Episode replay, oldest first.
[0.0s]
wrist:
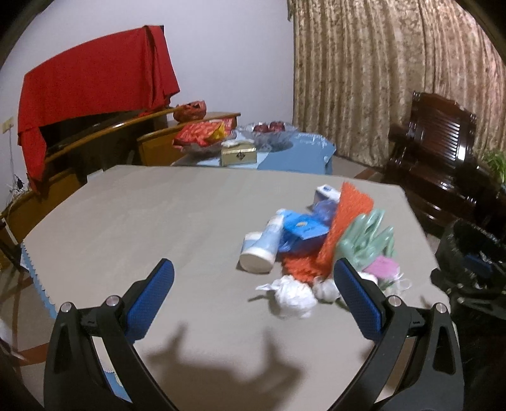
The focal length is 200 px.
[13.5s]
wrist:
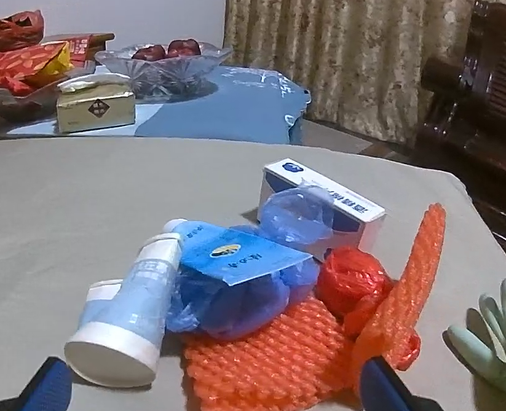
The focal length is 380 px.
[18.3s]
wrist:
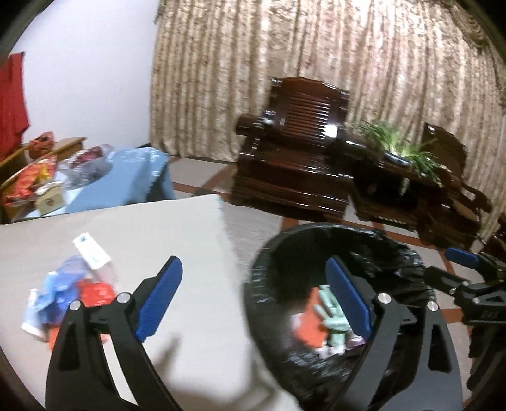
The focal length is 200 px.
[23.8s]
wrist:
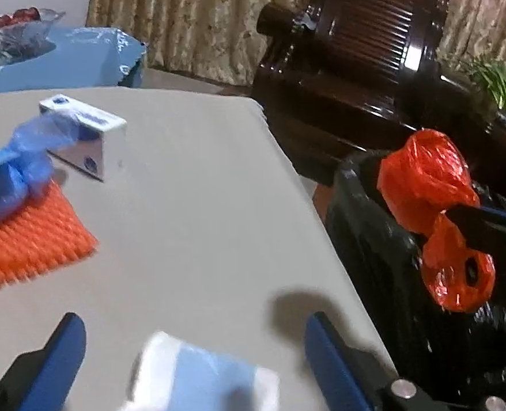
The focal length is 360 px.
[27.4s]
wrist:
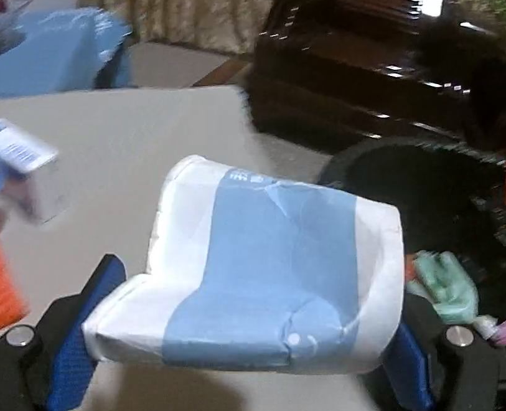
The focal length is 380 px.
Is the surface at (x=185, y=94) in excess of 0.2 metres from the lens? Yep
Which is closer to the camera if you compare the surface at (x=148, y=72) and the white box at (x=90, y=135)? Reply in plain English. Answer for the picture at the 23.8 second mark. the white box at (x=90, y=135)
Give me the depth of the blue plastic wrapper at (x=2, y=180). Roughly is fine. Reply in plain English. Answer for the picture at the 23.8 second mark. It's 0.21 metres away.
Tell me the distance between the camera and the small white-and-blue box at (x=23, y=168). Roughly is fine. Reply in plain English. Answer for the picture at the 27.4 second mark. Depth: 0.25 metres.
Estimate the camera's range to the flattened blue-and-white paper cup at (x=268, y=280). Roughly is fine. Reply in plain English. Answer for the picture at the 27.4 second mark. About 0.10 metres from the camera.
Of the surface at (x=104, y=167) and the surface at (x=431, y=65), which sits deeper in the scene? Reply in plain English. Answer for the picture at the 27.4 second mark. the surface at (x=431, y=65)
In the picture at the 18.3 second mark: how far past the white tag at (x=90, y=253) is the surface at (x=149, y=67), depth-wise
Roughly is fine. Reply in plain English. 1.45 metres more distance.
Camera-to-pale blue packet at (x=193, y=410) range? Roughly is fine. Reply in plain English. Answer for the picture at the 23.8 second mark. It's roughly 0.15 metres from the lens.
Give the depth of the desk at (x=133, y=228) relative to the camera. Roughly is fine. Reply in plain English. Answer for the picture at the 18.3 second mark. That's 0.36 metres.
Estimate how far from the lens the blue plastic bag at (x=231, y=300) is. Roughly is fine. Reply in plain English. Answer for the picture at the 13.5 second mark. Roughly 0.19 metres from the viewpoint.
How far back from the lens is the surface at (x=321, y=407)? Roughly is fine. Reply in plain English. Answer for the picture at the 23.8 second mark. Somewhere near 0.19 metres.
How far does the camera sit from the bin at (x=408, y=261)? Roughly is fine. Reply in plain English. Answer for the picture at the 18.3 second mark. It's roughly 0.28 metres from the lens.
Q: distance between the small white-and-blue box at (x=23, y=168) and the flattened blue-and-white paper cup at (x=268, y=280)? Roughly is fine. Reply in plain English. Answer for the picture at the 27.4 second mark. About 0.24 metres apart.
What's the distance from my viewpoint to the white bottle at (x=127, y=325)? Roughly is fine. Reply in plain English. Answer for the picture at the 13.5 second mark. Looks like 0.17 metres.
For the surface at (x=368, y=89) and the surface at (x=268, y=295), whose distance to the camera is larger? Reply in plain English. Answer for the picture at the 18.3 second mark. The surface at (x=368, y=89), it's more distant.
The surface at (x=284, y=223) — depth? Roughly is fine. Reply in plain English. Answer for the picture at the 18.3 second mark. Looks like 1.25 metres.
